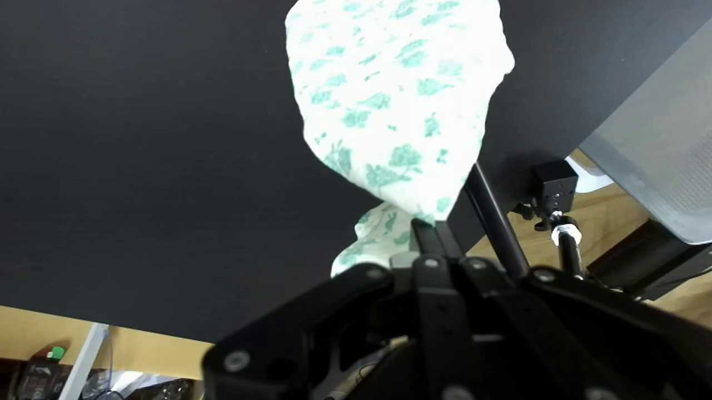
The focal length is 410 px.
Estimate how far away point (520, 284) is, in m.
0.12
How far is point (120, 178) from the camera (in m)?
0.49
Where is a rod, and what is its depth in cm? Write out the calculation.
Pixel: (498, 222)
Edge pixels: (483, 228), (506, 216)
Size in pixels = √((506 − 483)² + (228 − 216)²) = 26 px
True size ≈ 2.0 cm
Distance = focal length × true size / size in pixels = 410 × 2.0 / 26 = 31.5 cm
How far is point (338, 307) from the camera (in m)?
0.10
